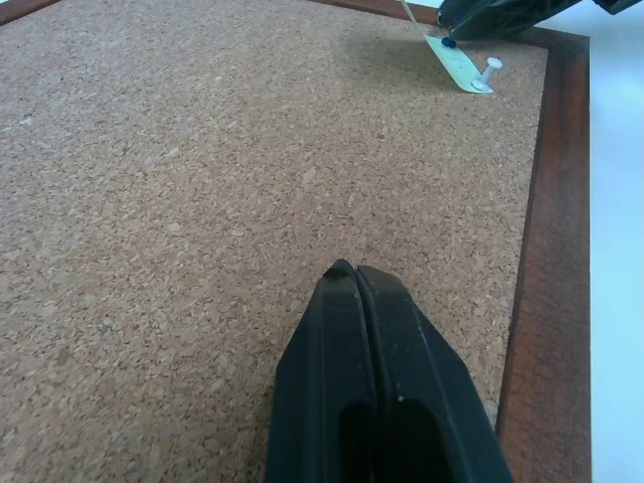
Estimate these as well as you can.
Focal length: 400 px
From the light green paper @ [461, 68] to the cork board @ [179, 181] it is 13.5 cm.
